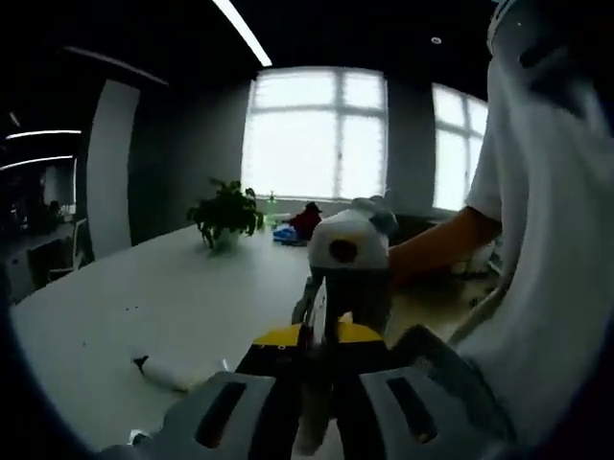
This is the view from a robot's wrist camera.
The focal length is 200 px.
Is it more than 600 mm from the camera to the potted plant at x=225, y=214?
yes

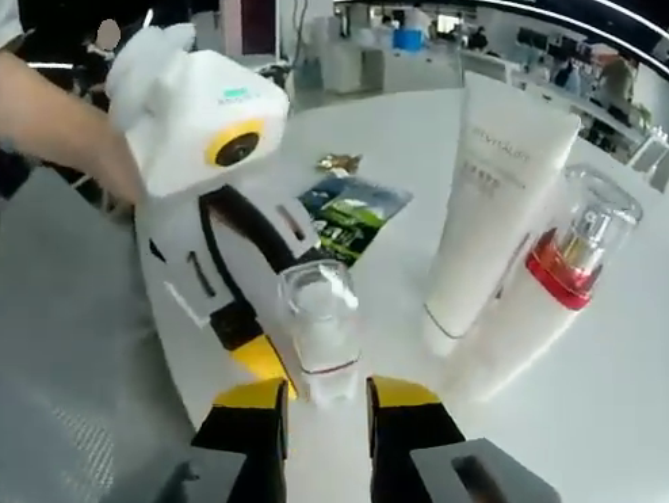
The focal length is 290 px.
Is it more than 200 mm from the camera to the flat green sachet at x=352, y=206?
yes

